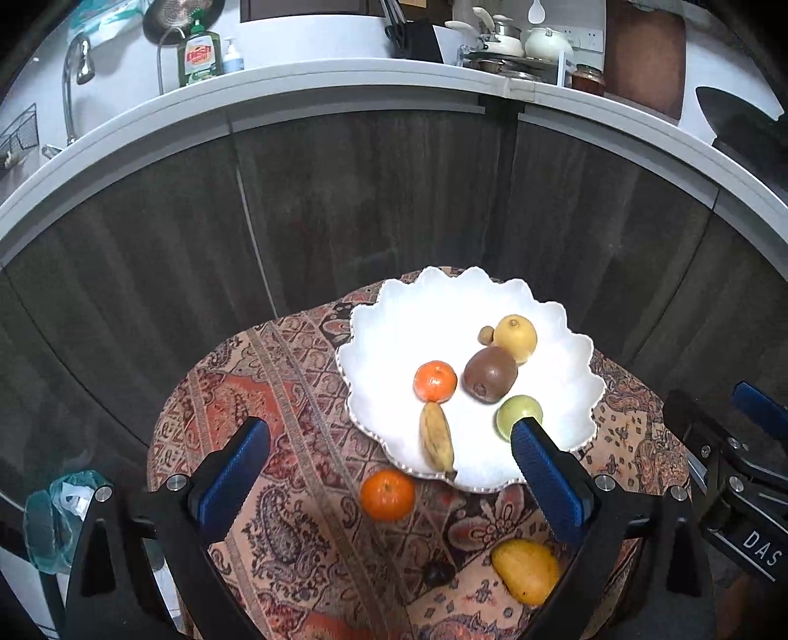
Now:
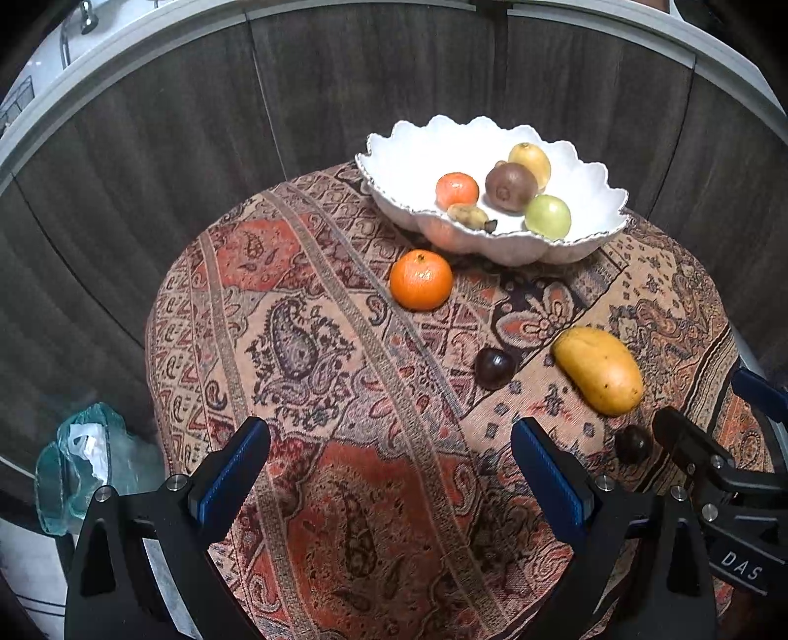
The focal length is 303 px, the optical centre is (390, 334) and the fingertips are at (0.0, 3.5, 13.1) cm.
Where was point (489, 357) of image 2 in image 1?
[434, 570]
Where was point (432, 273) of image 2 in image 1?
[396, 498]
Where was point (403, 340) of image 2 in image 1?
[369, 544]
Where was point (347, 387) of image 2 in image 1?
[324, 576]
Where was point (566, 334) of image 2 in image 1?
[505, 546]
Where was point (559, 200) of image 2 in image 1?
[534, 400]
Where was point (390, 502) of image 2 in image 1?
out of view
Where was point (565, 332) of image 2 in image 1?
[505, 542]
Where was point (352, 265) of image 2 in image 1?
[330, 461]
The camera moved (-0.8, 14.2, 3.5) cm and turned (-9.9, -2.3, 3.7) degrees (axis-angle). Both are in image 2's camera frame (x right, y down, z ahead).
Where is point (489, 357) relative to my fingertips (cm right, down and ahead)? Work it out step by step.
In image 1: (434, 570)
Lens distortion: too large to triangulate
Depth by eye ≈ 18.3 cm
Right of the camera ≈ 6.2 cm
Down from the camera ≈ 1.4 cm
Offset = (right, down, depth) - fingertips = (6.2, 1.4, 18.3) - (0.0, 3.5, 13.1) = (6.2, -2.1, 5.2) cm
Between the fingers? no
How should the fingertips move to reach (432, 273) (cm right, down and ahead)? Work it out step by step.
In image 1: (396, 498)
Lens distortion: too large to triangulate
Depth by eye ≈ 21.2 cm
Right of the camera = (x - centre x) × depth / focal length = (432 - 390) × 21.2 / 303 = 2.9 cm
Down from the camera = (y - centre y) × depth / focal length = (273 - 334) × 21.2 / 303 = -4.3 cm
Offset = (right, down, depth) - fingertips = (2.9, -4.3, 21.2) - (0.0, 3.5, 13.1) = (2.9, -7.8, 8.1) cm
Between the fingers? no
